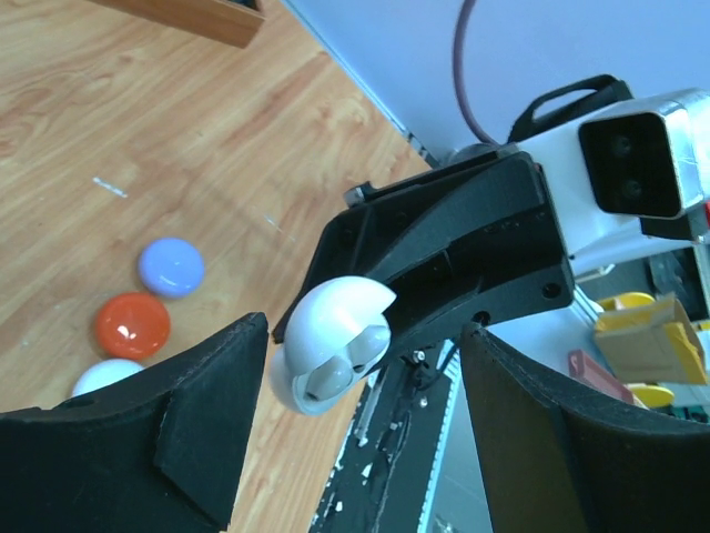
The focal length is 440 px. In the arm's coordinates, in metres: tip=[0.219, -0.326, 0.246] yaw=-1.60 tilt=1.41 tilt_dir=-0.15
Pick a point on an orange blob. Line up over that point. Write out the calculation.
Orange blob: pixel (134, 319)
Spot straight below the gripper: (359, 324)
Gap right in the image ≈ -0.039 m
Gap up in the image ≈ 0.056 m
Image right, in the arm's axes = (cos(yaw), sin(yaw)) = (cos(-1.60), sin(-1.60)) = (-0.029, -1.000)
Image up, in the arm's axes = (-sin(yaw), cos(yaw)) = (1.000, -0.029)
Move = gap right × image right + gap up × image up = -0.039 × (-0.029, -1.000) + 0.056 × (1.000, -0.029) = (0.057, 0.037) m
Target = tip + move = (0.219, -0.326) + (0.057, 0.037) = (0.276, -0.289) m
Distance to move = √(0.057² + 0.037²) = 0.068 m
Lined up before moving (within 0.02 m)? 0.068 ≥ 0.02, so no
